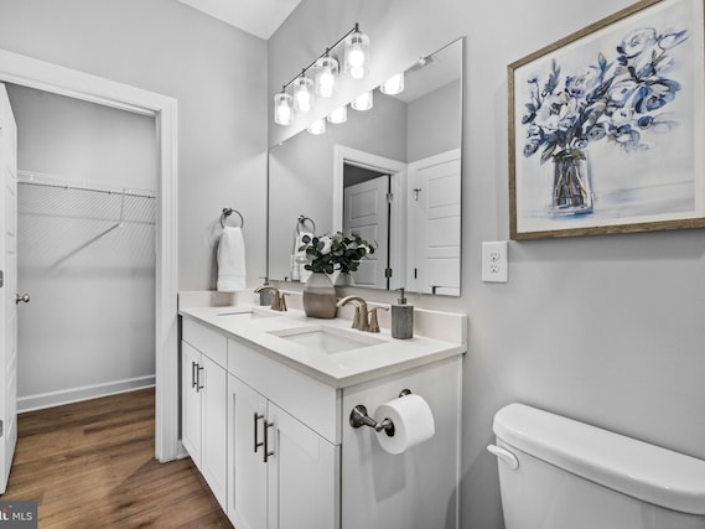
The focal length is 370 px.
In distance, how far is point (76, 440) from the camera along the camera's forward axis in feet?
7.17

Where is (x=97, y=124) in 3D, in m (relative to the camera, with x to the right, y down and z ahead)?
(-1.97, -1.08, 2.83)

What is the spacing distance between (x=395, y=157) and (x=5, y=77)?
172 centimetres

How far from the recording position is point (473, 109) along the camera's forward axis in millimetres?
1197

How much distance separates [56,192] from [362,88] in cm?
243

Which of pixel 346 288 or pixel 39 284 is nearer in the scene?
pixel 346 288

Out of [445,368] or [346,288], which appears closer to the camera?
[445,368]

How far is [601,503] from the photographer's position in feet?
2.50

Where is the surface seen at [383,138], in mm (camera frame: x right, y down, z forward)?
(127, -522, 1526)

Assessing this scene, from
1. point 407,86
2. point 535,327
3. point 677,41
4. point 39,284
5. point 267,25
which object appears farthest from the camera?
point 39,284

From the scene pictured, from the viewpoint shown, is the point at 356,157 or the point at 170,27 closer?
the point at 356,157

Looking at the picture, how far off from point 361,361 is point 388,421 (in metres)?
0.17

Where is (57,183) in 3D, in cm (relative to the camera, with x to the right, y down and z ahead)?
(-211, -58, 261)

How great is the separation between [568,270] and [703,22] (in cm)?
57

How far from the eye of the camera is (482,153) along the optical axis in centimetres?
118

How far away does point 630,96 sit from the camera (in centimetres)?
87

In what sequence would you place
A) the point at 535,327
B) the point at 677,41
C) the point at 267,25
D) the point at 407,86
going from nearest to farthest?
the point at 677,41 → the point at 535,327 → the point at 407,86 → the point at 267,25

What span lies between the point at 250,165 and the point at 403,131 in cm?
121

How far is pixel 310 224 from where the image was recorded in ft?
6.42

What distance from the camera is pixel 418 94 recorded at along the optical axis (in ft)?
4.51

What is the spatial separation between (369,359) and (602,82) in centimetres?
91

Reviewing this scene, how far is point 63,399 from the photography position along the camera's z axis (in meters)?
2.71

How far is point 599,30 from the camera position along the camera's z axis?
0.91 metres
